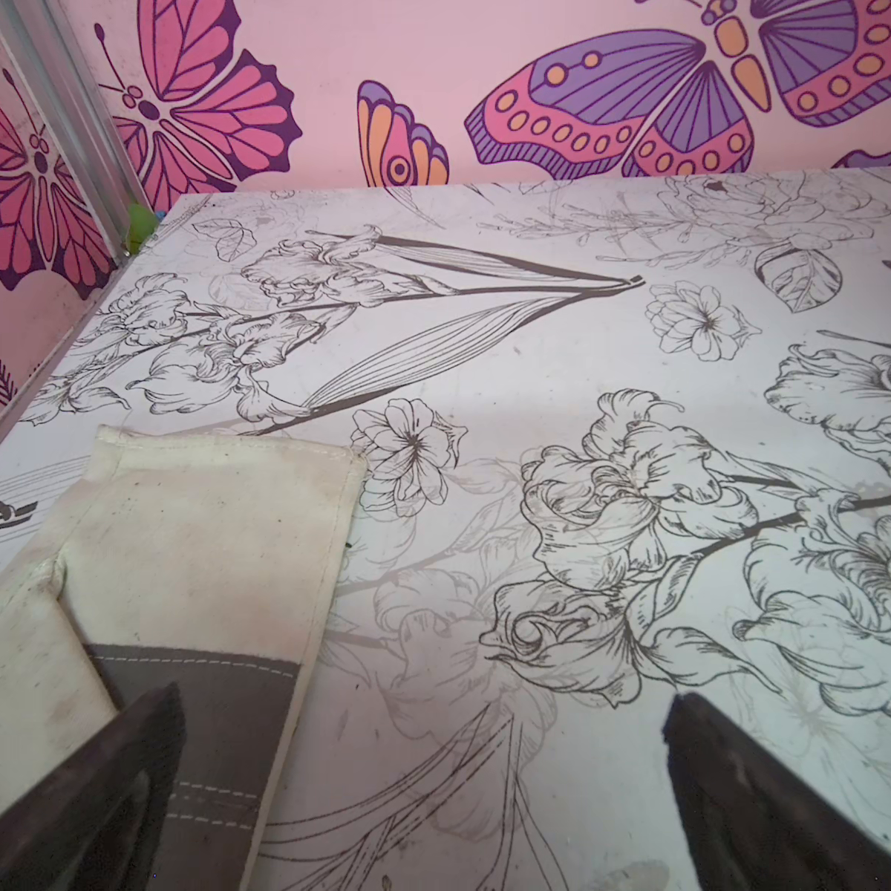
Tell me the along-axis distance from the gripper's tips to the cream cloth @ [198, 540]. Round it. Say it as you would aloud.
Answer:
Ten centimetres
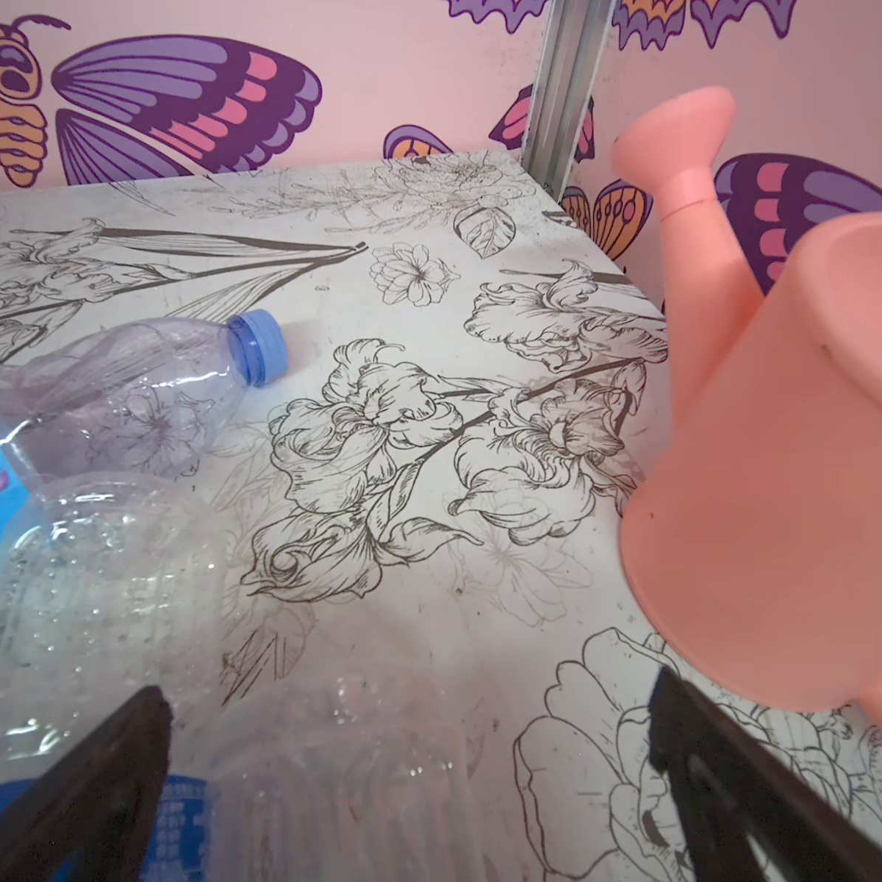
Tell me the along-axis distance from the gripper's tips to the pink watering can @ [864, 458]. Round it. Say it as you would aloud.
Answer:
Three centimetres
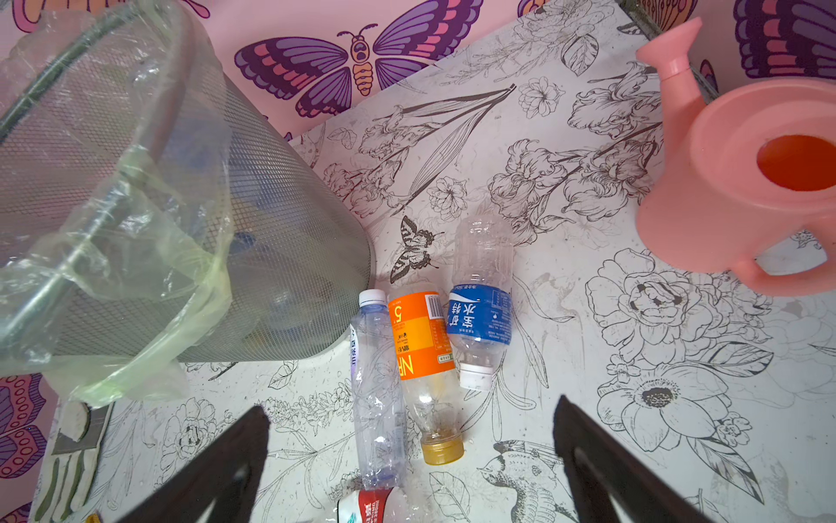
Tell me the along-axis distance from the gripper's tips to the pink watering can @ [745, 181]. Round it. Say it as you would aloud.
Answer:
Thirteen centimetres
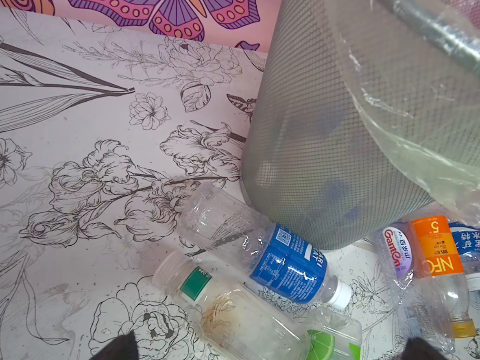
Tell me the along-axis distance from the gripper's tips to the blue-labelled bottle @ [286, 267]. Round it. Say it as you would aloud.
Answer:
Seventeen centimetres
